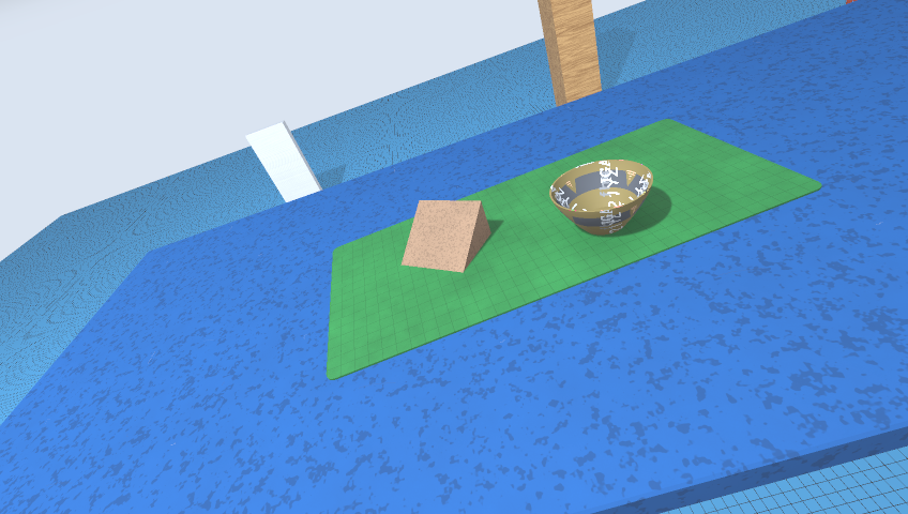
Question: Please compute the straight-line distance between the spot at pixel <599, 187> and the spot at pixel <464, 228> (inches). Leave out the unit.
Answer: 6

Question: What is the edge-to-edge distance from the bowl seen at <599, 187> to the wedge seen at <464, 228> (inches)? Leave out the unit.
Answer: 3

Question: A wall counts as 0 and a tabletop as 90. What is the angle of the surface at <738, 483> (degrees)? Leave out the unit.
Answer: 0

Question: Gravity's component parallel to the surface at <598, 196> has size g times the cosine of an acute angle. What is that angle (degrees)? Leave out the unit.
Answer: 34

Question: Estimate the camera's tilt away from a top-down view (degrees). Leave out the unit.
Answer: 56

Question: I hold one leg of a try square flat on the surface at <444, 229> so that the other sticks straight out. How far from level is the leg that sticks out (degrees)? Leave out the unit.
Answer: 58

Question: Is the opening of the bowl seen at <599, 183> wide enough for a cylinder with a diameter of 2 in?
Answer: yep

